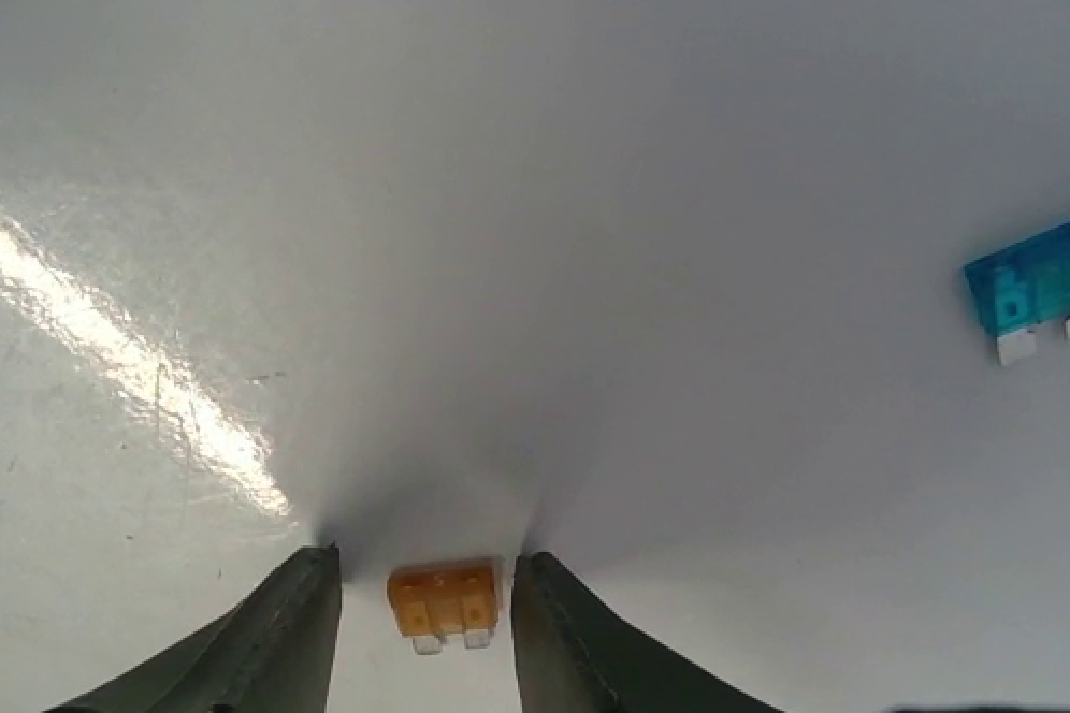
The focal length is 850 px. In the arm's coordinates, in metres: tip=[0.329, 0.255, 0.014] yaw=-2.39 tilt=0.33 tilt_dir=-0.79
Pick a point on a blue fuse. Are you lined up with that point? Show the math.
Blue fuse: at (1051, 275)
Going straight down, the gripper lands at: (408, 565)
Error right in the picture ≈ 0.091 m
Error up in the picture ≈ 0.055 m
Picture right, in the arm's axes = (cos(yaw), sin(yaw)) = (cos(-2.39), sin(-2.39)) = (-0.731, -0.683)
Picture up, in the arm's axes = (-sin(yaw), cos(yaw)) = (0.683, -0.731)
Move = error right × picture right + error up × picture up = 0.091 × (-0.731, -0.683) + 0.055 × (0.683, -0.731) = (-0.029, -0.102) m
New position = tip + move = (0.329, 0.255) + (-0.029, -0.102) = (0.300, 0.153) m
Length of the move = √((-0.029)² + (-0.102)²) = 0.106 m
Lined up (within 0.02 m)? 0.106 ≥ 0.02, so no
